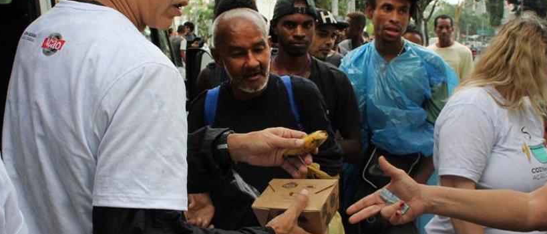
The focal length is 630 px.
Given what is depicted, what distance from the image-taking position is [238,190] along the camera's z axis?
270 centimetres

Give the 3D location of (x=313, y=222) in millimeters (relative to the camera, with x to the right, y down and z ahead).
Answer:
(123, 324, 1939)

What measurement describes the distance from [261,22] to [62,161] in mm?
1777

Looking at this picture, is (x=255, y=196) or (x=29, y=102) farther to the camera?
(x=255, y=196)

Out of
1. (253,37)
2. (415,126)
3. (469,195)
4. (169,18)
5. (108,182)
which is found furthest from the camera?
(415,126)

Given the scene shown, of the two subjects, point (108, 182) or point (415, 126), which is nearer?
point (108, 182)

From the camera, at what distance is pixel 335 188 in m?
2.23

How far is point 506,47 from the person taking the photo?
123 inches

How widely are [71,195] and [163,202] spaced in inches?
10.3

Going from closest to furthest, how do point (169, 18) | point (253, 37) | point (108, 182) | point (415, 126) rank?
point (108, 182) < point (169, 18) < point (253, 37) < point (415, 126)

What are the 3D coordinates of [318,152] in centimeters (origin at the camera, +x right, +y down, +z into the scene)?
(20, 16, 284)

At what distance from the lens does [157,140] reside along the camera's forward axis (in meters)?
1.43

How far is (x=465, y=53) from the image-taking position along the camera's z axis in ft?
23.0

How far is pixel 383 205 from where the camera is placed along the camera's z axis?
248 cm

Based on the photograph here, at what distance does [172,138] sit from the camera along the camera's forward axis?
1459mm

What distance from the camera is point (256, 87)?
116 inches

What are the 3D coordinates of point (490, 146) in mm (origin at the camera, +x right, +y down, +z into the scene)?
(1014, 139, 2951)

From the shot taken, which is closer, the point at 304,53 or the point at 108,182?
the point at 108,182

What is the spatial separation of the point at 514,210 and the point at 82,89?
174cm

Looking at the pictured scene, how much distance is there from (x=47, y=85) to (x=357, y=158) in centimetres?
227

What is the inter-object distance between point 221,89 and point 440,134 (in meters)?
1.08

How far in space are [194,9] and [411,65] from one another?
1714 inches

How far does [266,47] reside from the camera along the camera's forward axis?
3.06 m
